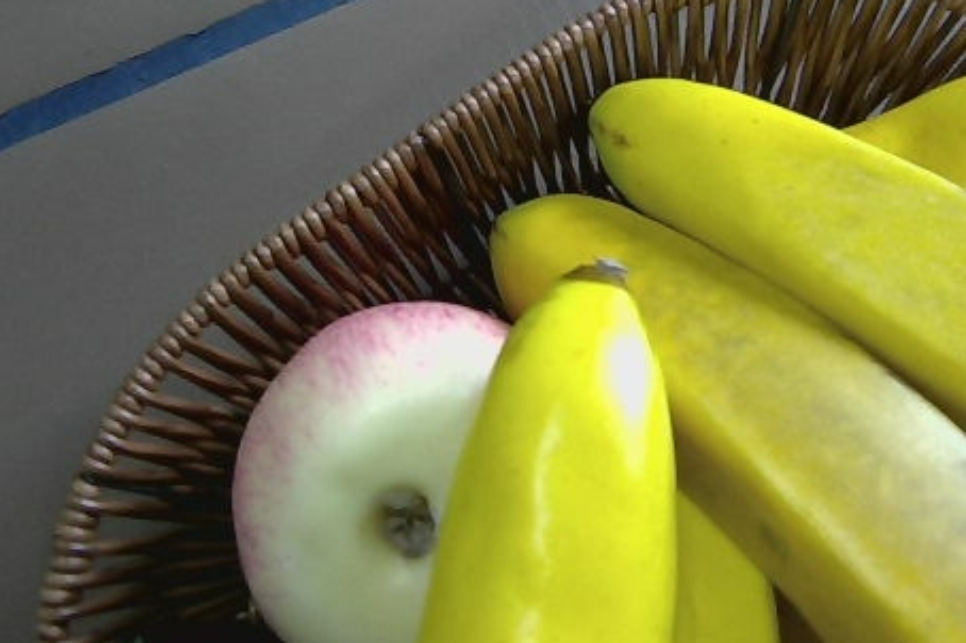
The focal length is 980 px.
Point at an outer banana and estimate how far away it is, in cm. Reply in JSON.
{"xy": [943, 590], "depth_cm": 16.1}
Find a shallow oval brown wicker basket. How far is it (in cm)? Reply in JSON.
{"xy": [835, 39], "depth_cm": 26.0}
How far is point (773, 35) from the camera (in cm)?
25.9
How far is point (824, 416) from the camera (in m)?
0.179
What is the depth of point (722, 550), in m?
0.184
